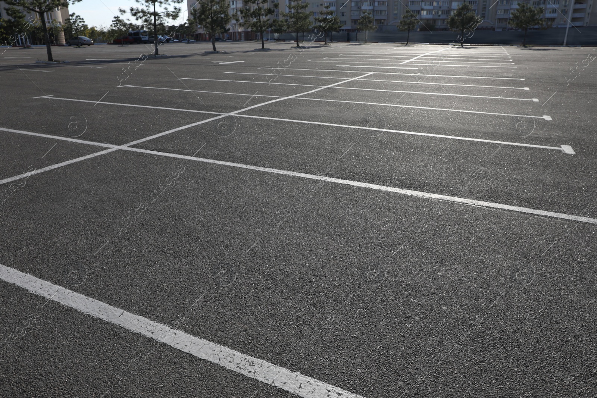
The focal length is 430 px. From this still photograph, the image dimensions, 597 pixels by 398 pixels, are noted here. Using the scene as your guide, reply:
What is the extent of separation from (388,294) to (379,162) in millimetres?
3318

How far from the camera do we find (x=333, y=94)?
12.5m

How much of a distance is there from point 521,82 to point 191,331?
15603 millimetres

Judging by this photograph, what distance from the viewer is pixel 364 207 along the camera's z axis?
15.8 feet

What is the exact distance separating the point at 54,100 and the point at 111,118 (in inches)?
150

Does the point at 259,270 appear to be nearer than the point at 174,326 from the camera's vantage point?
No

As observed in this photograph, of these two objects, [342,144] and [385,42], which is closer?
[342,144]

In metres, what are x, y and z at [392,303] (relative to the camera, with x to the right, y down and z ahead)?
(0.69, 0.76, 3.15)

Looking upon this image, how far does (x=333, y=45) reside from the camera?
4722cm

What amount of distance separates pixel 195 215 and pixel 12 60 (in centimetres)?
3151

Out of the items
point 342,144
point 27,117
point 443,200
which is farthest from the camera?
point 27,117

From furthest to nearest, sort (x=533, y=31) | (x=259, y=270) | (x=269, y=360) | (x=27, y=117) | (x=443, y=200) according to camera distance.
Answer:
(x=533, y=31), (x=27, y=117), (x=443, y=200), (x=259, y=270), (x=269, y=360)

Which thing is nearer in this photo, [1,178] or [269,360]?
[269,360]

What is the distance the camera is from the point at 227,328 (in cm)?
291

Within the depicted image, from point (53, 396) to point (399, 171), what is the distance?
470cm

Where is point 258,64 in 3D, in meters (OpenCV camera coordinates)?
(-2.10, -7.09, 22.81)

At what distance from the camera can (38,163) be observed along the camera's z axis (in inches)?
253

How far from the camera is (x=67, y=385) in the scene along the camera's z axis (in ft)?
8.04

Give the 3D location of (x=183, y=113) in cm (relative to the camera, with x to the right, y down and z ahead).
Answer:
(-269, -200, 1006)

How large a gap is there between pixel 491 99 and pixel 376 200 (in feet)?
27.4

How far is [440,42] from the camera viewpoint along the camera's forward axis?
50906 millimetres

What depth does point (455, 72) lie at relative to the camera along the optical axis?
18.2 metres

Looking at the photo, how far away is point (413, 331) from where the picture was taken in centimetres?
286
